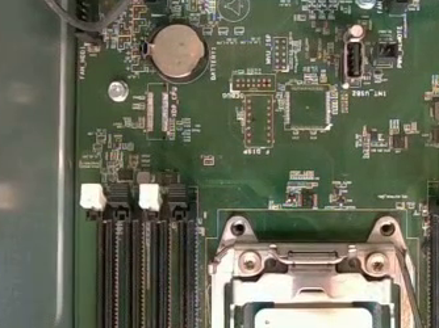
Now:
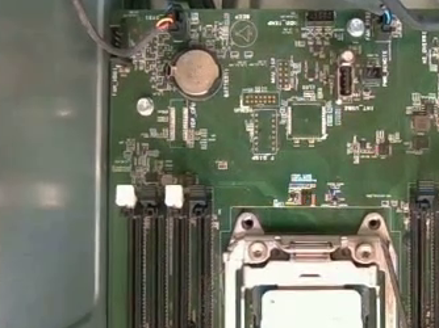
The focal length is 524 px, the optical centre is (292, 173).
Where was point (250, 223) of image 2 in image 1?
[241, 229]
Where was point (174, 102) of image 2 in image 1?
[152, 87]
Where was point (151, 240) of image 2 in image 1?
[125, 249]
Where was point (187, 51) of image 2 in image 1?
[167, 26]
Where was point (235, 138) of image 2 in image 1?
[224, 128]
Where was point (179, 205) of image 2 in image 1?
[156, 207]
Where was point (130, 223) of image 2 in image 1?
[100, 229]
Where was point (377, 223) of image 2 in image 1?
[391, 229]
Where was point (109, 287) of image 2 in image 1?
[76, 304]
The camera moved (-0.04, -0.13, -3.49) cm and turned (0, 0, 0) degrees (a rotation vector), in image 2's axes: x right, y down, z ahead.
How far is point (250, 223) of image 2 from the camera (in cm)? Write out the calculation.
In image 1: (241, 229)
Lens distortion: small
With the camera's turn undone = (241, 229) rotated by (0, 0, 0) degrees = (241, 229)
Parallax in x = 241 − 250 = -9 px, too small to triangulate
Depth ≈ 23.3 cm
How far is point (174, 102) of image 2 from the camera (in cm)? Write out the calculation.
In image 1: (152, 87)
Lens distortion: small
With the camera's turn undone = (152, 87) rotated by (0, 0, 0) degrees = (152, 87)
Parallax in x = 152 − 174 = -22 px
Pixels from centre = 152 − 292 = -140 px
Depth = (focal length × move right − pixels from centre × move ahead) ÷ parallax = (524 × (-0.04) − (-140) × (-3.49)) ÷ (-22) = (-20.96 − 488.6) ÷ (-22) = -509.56 ÷ (-22) = 23.2 cm
